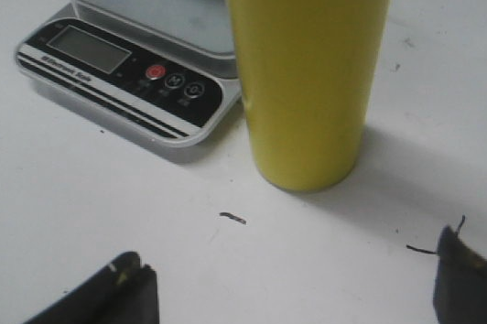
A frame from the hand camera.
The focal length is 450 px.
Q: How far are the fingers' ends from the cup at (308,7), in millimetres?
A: approximately 86 millimetres
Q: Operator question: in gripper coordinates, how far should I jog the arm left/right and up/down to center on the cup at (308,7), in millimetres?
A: 4 millimetres to the right and 65 millimetres up
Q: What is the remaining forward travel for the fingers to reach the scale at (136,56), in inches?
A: approximately 7.4 inches
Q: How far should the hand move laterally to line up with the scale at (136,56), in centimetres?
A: 9.6 centimetres to the left
